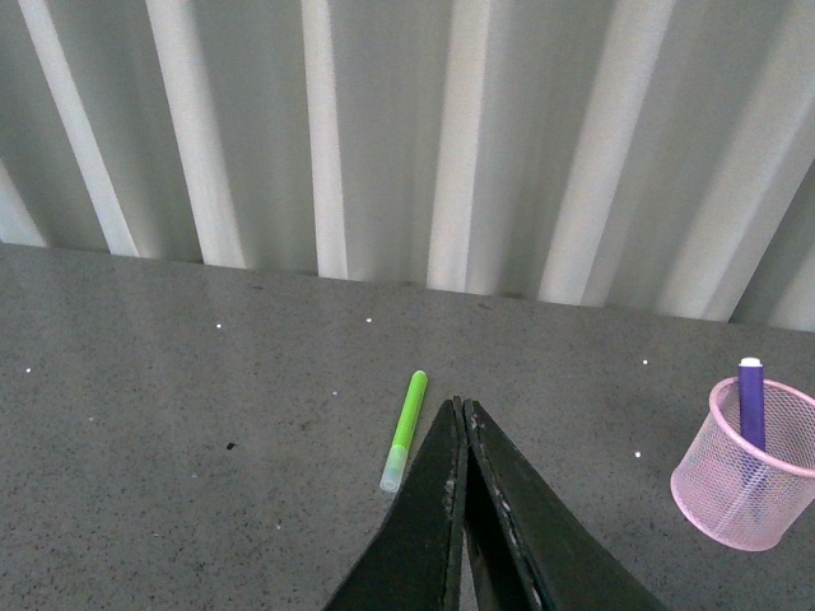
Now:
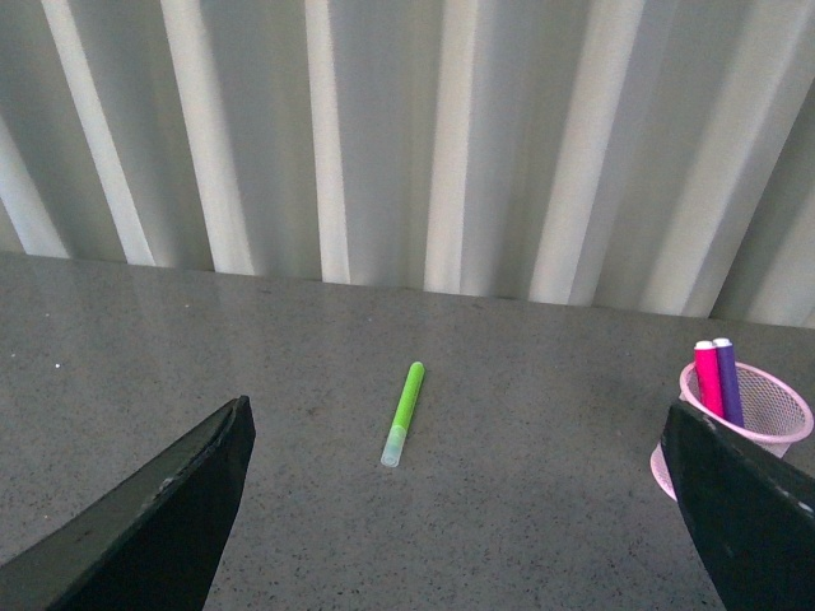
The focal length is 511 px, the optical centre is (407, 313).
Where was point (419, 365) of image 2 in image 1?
[422, 375]
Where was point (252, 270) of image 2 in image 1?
[243, 263]
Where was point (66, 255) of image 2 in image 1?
[43, 243]
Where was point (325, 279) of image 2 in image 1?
[321, 274]
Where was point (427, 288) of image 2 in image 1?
[430, 285]
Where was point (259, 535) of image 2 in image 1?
[244, 573]
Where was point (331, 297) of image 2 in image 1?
[327, 294]
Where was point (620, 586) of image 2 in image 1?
out of view
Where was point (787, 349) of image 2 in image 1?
[814, 358]
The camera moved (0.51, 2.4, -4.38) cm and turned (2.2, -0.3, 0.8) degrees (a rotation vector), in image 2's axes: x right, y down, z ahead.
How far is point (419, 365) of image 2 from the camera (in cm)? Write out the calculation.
Match in image 1: (422, 375)
Lens distortion: small
Without the rotation = (422, 375) rotated by (-2.2, 0.3, -0.8) degrees = (426, 395)
Shift in y = 395 − 365 = 30 px
Pixels from centre = 395 − 313 = 82 px
Depth = (focal length × move down − pixels from centre × move ahead) ÷ shift = (511 × 2.4 − 82 × (-4.38)) ÷ 30 = (1226.4 − (-359.16)) ÷ 30 = 1585.56 ÷ 30 = 52.9 cm
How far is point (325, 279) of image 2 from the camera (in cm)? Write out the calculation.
Match in image 1: (321, 274)
Lens distortion: small
Without the rotation = (321, 274) rotated by (-2.2, 0.3, -0.8) degrees = (324, 295)
Shift in y = 295 − 279 = 16 px
Pixels from centre = 295 − 313 = -18 px
Depth = (focal length × move down − pixels from centre × move ahead) ÷ shift = (511 × 2.4 − (-18) × (-4.38)) ÷ 16 = (1226.4 − 78.84) ÷ 16 = 1147.56 ÷ 16 = 71.7 cm
